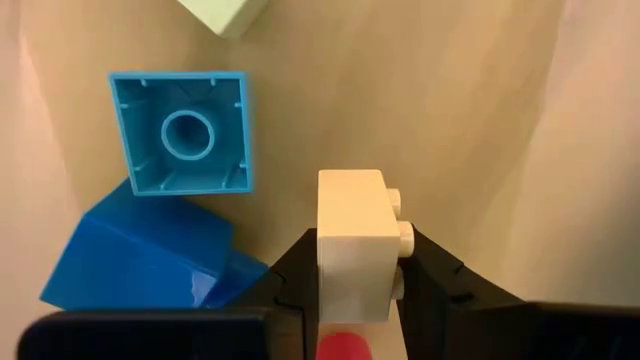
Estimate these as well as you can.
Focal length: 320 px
[INFO] the light blue brick @ (180,132) z distance from camera: 86 millimetres
[INFO] the darker blue brick @ (140,254) range from camera: 82 millimetres
[INFO] the pale yellow brick @ (352,240) camera depth: 74 millimetres
[INFO] depth at the spot at pixel (101,85): 96 millimetres
